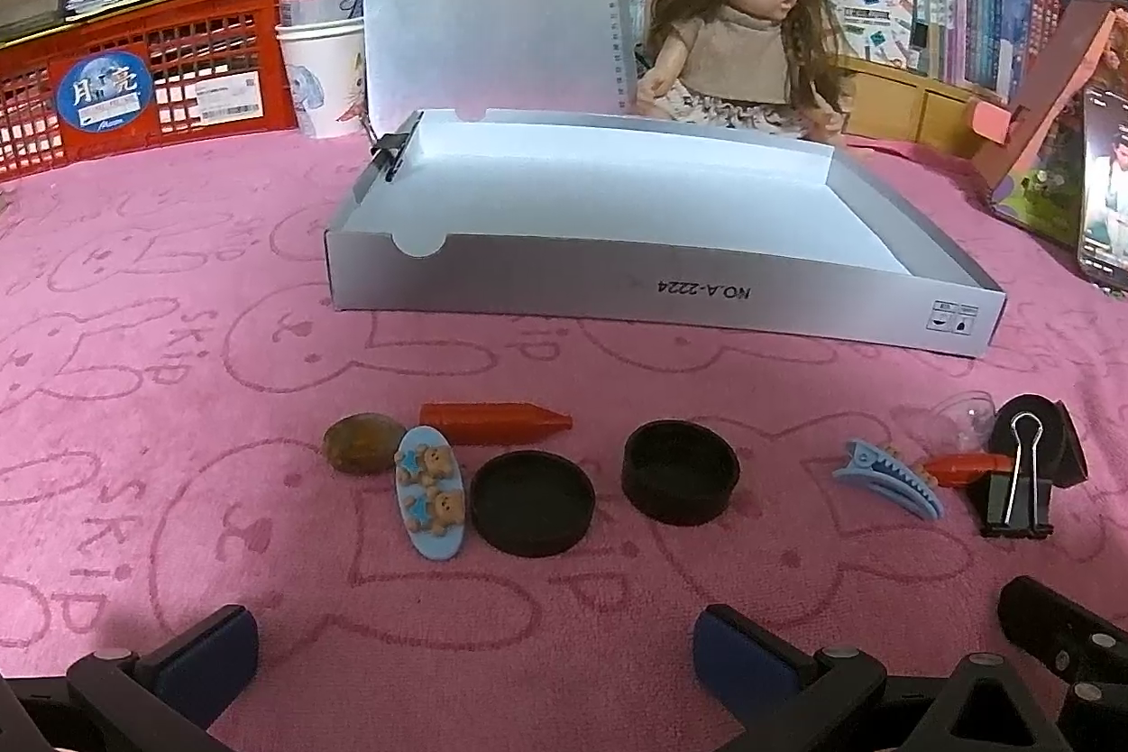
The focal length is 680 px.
The blue patterned hair clip is the target. Which way does the paper cup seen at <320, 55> have to move in the image to reach it, right or left?
right
To be horizontally centred in the wrist-camera photo, does the red basket seen at <190, 39> need to move right or left?
right
to bring the red basket seen at <190, 39> to the blue patterned hair clip, closer to camera or farther from camera?
closer
Is the black round lid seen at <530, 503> narrow enough to fit between gripper fingers opened all the way to 6 cm? (yes/no)
yes
Which way must the black round lid move to reach the red basket seen at <190, 39>, left or right?
left
In comparison to the paper cup, how is the blue patterned hair clip placed relative to the camera: farther or closer?
closer
